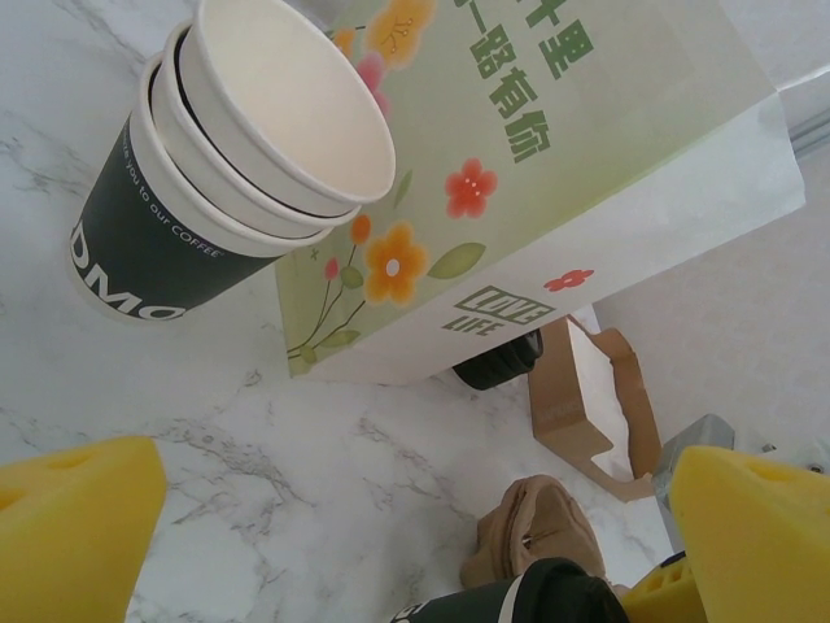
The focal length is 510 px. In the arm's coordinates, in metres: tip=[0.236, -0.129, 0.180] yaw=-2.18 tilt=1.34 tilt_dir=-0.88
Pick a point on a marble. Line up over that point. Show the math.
Marble: pixel (327, 502)
Going straight down, the gripper lands at: (67, 587)
Offset right in the picture ≈ 0.113 m
Offset up in the picture ≈ 0.062 m
Picture right, in the arm's axes = (cos(yaw), sin(yaw)) = (cos(-2.18), sin(-2.18)) = (-0.572, -0.820)
Picture up, in the arm's axes = (-sin(yaw), cos(yaw)) = (0.820, -0.572)
Move = offset right × picture right + offset up × picture up = 0.113 × (-0.572, -0.820) + 0.062 × (0.820, -0.572) = (-0.014, -0.128) m
Goal = tip + move = (0.236, -0.129) + (-0.014, -0.128) = (0.222, -0.257) m
Length of the move = √((-0.014)² + (-0.128)²) = 0.129 m
Lined up before moving (within 0.02 m)? 0.129 ≥ 0.02, so no
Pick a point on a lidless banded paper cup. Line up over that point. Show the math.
Lidless banded paper cup: pixel (153, 249)
Going straight down, the gripper lands at: (67, 587)
Offset right in the picture ≈ -0.039 m (measured parallel to the ground, though from here the point appears right of the landing spot)
Offset up in the picture ≈ 0.101 m
Picture right, in the arm's axes = (cos(yaw), sin(yaw)) = (cos(-2.18), sin(-2.18)) = (-0.572, -0.820)
Picture up, in the arm's axes = (-sin(yaw), cos(yaw)) = (0.820, -0.572)
Move = offset right × picture right + offset up × picture up = -0.039 × (-0.572, -0.820) + 0.101 × (0.820, -0.572) = (0.105, -0.026) m
Goal = tip + move = (0.236, -0.129) + (0.105, -0.026) = (0.341, -0.155) m
Length of the move = √(0.105² + (-0.026)²) = 0.108 m
Lined up before moving (within 0.02 m)? 0.108 ≥ 0.02, so no
